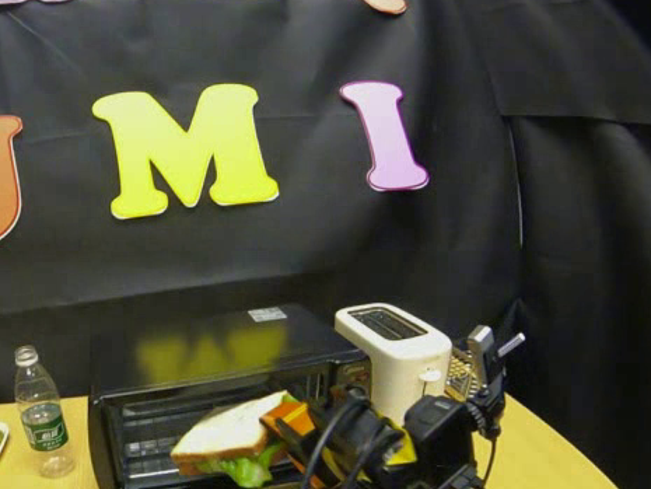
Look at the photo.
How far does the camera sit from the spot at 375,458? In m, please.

Around 0.274 m

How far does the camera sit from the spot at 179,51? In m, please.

Around 0.826 m

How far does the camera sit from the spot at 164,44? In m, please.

Around 0.809 m

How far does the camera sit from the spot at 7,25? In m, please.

Around 0.638 m

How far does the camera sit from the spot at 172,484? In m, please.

Around 0.431 m

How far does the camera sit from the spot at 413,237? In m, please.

Around 1.054 m

